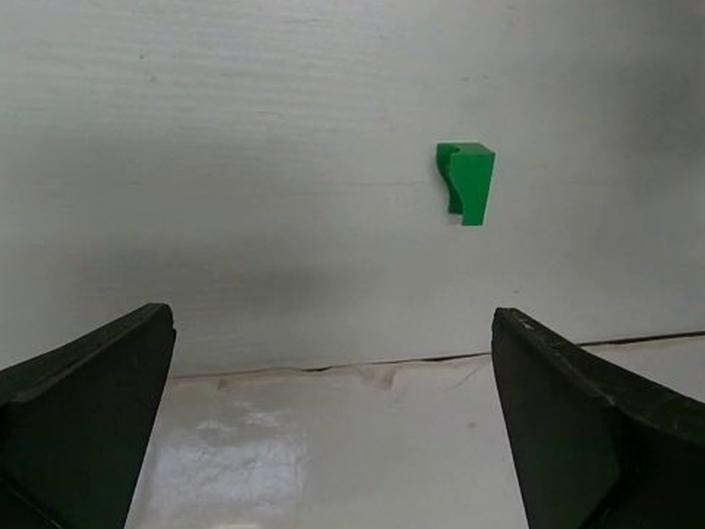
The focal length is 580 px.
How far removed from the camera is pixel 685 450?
2.52 inches

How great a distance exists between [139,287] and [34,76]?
8.7 centimetres

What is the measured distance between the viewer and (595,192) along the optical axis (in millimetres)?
273

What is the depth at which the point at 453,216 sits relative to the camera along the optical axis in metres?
0.257

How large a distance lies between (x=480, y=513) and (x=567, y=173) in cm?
21.8

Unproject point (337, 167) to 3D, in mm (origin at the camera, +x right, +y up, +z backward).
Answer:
(-6, 39, -231)

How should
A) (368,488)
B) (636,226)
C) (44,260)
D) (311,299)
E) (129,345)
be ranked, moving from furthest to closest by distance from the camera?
(368,488) > (636,226) > (311,299) > (44,260) > (129,345)

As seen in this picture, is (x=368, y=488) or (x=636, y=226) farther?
(x=368, y=488)

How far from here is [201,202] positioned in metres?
0.223

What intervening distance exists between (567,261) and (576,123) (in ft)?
0.231

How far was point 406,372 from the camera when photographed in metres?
0.288

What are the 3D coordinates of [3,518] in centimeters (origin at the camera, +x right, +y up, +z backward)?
(-4.8, -3.5, -7.9)

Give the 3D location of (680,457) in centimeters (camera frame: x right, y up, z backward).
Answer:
(3.7, -2.2, -6.5)

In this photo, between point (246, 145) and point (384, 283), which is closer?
point (246, 145)

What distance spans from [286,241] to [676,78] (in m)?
0.189

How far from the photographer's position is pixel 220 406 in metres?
0.267

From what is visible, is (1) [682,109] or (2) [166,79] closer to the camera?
(2) [166,79]

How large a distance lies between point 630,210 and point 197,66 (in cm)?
21.4

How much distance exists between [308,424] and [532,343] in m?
0.189

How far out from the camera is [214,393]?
0.263 metres

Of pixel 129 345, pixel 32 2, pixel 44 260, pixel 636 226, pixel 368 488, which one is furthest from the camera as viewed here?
pixel 368 488

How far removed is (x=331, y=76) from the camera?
21.4cm

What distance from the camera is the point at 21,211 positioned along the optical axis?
0.206 metres
